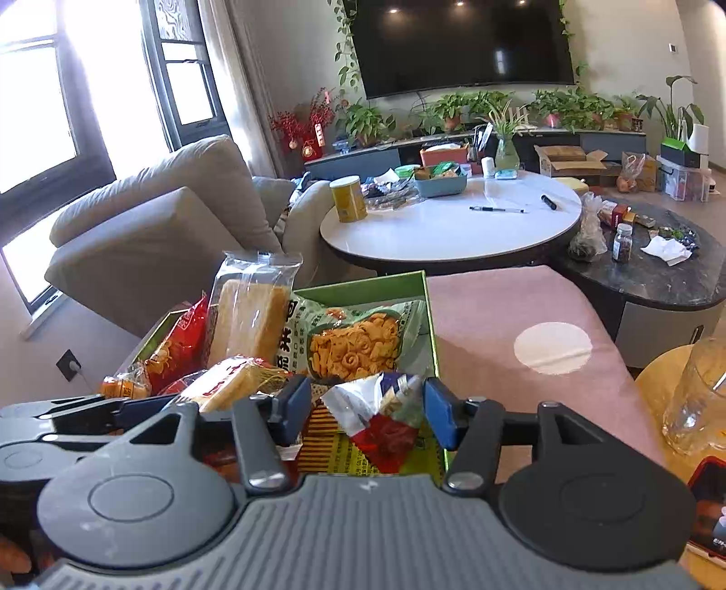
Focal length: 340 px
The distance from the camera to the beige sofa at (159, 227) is 0.46 m.
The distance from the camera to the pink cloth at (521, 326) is 0.29 m.
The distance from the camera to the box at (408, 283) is 0.28 m.
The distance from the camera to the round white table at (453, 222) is 0.77 m.
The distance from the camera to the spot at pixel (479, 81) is 1.91 m.
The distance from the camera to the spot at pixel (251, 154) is 2.03 m.
